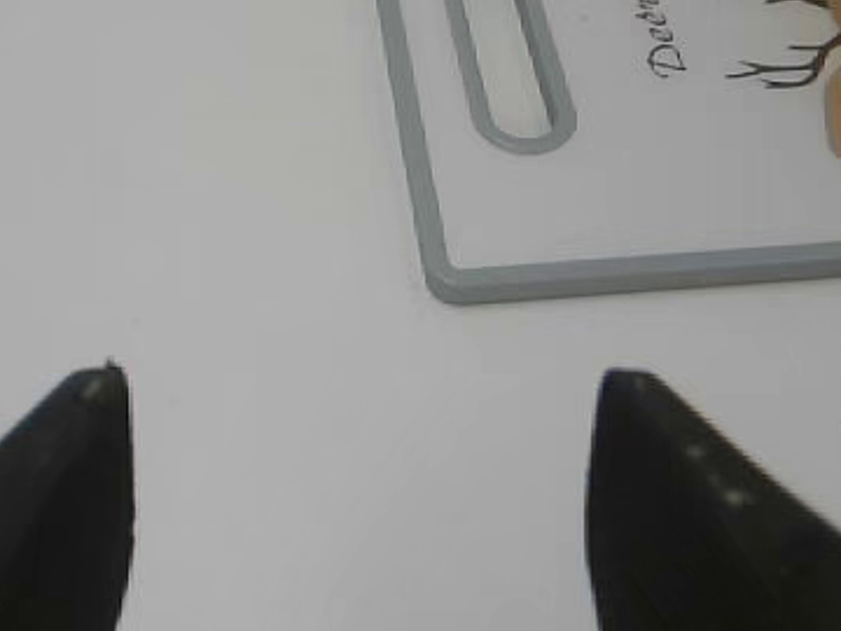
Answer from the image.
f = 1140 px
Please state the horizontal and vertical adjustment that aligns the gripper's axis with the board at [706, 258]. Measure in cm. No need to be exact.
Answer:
Right: 12 cm and down: 10 cm
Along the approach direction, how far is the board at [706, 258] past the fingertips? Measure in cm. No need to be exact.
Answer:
26 cm
